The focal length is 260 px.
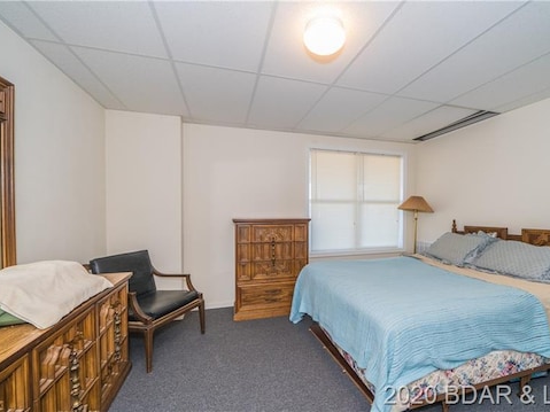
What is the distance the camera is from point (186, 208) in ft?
11.9

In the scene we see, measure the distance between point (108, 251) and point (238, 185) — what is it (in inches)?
65.4

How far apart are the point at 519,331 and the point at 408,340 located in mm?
932

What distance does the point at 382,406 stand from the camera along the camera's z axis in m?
1.40

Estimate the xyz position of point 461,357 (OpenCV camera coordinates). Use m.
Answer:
(1.15, 0.94, 1.48)

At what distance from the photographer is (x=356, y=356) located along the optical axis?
1.74 meters

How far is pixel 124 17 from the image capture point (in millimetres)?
1646

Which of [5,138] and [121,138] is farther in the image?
[121,138]

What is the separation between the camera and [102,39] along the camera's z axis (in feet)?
6.18

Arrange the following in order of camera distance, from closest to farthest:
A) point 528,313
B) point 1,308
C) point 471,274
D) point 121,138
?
point 1,308 < point 528,313 < point 471,274 < point 121,138

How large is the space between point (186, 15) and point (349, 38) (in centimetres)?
97

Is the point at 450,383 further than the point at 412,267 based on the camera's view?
No

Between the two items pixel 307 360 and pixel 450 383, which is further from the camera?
pixel 307 360

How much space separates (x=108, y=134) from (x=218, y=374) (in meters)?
2.79

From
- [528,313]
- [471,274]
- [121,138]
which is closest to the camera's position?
[528,313]

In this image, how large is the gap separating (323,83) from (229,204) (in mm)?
2072

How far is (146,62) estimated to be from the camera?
214cm

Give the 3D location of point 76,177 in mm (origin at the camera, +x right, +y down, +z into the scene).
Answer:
(-1750, -261, 2666)

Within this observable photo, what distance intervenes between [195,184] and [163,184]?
0.40 meters

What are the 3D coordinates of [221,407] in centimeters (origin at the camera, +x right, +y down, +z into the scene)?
(-34, 136, 184)

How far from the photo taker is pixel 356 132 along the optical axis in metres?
3.66

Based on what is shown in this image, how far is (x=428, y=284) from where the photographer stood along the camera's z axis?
6.71ft

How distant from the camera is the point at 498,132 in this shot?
276 cm
